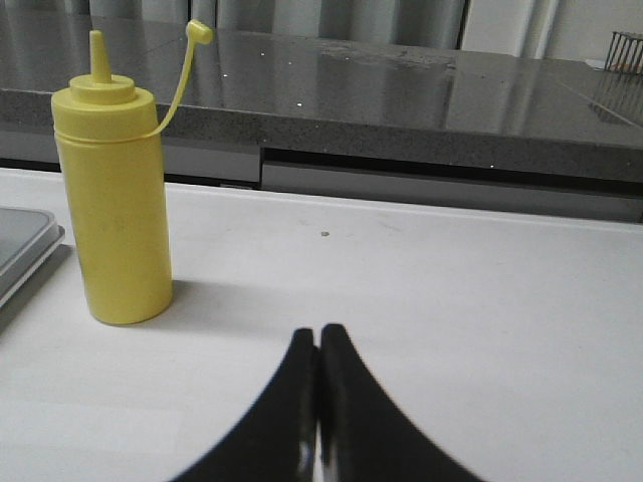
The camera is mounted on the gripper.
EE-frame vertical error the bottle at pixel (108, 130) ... 22 mm up
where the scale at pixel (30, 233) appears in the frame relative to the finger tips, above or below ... above
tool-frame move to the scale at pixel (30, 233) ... 236 mm left, 73 mm down, 275 mm forward
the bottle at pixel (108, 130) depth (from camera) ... 297 mm
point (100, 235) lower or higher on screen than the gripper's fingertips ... higher
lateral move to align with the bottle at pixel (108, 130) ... 130 mm left
